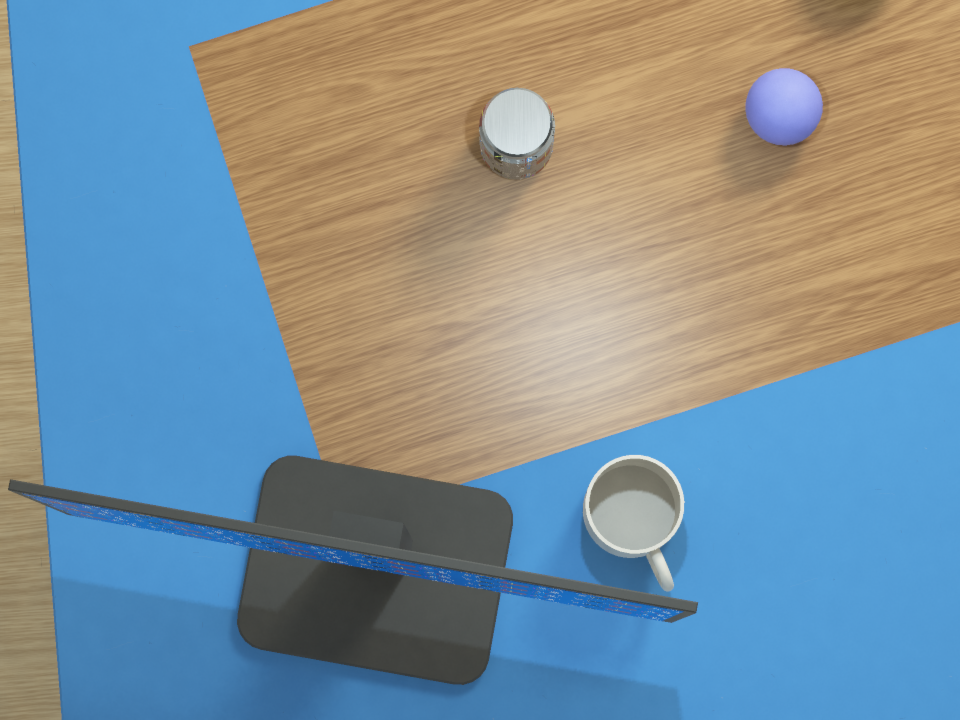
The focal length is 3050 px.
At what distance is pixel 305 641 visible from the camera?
262.2 cm

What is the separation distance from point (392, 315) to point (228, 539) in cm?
33.9

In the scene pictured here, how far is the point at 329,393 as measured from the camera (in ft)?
8.709

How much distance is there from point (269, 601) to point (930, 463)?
0.584 metres

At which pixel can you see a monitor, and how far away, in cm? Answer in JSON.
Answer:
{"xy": [366, 599], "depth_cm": 262.5}

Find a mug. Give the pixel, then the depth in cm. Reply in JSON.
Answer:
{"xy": [635, 510], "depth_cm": 263.8}

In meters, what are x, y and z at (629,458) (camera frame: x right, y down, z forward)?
(0.126, 0.083, 2.563)

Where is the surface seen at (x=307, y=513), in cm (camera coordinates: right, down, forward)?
(-14.9, 13.3, 263.4)

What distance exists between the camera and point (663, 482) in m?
2.641

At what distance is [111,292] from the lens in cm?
266.5

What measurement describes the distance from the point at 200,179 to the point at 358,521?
0.449 meters

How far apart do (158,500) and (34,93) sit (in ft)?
1.234

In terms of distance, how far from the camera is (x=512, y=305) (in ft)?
8.733

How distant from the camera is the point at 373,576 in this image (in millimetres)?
2627

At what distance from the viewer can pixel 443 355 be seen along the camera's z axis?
2658 millimetres

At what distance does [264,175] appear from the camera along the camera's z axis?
2.676 metres
